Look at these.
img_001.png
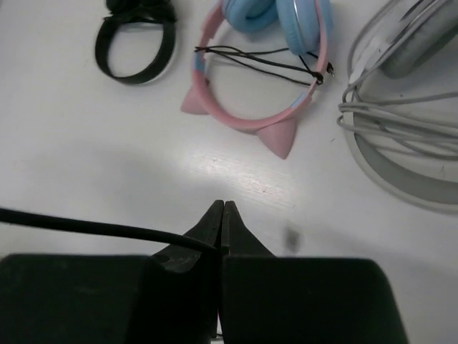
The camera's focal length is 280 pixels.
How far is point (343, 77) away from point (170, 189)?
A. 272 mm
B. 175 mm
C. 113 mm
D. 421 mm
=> A
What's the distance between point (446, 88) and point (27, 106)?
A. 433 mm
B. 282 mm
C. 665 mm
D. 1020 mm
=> C
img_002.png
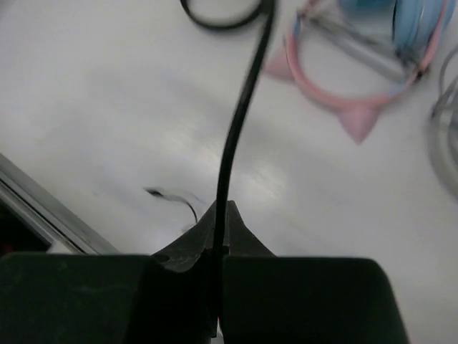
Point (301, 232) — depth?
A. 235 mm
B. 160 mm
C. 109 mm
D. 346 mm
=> D
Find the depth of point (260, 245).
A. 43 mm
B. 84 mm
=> B
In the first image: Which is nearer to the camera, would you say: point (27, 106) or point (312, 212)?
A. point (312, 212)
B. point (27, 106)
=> A
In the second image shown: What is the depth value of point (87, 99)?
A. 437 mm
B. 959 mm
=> A
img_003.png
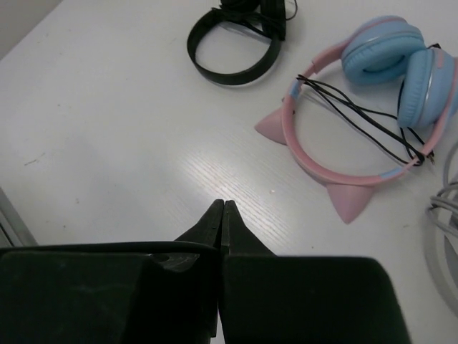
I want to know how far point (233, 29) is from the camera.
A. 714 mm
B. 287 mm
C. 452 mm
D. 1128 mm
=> C
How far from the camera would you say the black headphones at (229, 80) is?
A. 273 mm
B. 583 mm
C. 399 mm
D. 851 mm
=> C
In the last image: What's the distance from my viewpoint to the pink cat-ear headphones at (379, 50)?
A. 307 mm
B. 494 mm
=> A
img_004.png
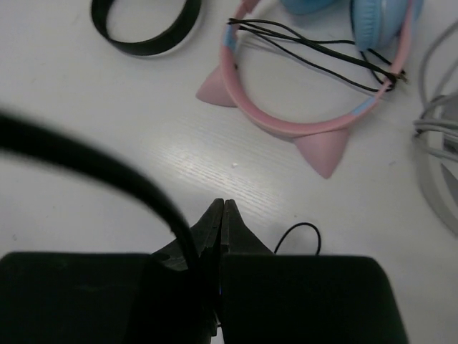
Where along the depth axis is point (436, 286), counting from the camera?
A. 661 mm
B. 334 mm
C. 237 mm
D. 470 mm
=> C
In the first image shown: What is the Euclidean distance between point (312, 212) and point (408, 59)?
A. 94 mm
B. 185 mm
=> B
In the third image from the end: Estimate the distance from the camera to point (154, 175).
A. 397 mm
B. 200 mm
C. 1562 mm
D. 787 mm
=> A
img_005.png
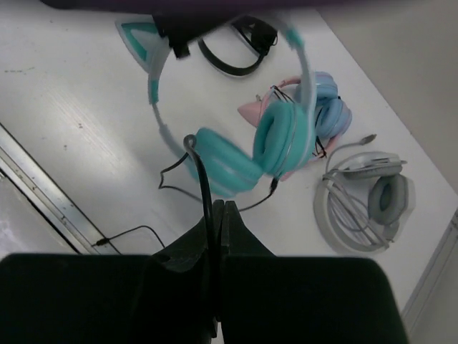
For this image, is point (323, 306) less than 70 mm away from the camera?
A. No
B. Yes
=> B
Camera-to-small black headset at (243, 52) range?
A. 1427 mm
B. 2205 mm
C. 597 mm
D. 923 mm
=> C
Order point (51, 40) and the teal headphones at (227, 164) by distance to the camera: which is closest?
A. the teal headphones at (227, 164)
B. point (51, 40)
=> A
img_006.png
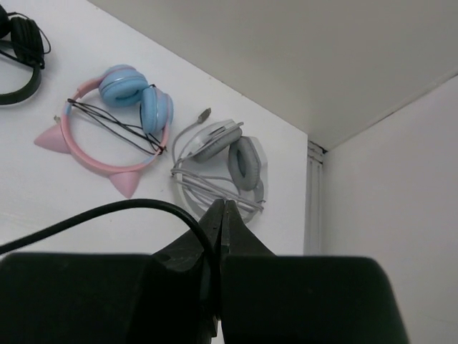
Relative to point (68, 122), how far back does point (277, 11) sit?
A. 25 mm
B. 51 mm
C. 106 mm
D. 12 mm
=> C
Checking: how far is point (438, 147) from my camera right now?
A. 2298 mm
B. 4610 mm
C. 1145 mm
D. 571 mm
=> D
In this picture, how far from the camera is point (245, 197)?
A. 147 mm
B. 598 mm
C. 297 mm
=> B
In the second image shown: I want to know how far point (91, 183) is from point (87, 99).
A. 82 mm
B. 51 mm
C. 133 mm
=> C
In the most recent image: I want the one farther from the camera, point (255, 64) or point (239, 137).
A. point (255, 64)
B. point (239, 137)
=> A
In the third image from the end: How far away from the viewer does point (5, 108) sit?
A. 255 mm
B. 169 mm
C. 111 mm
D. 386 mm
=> D
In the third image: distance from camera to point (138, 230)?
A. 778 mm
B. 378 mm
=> B
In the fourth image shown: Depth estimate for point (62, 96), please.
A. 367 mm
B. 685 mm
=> A
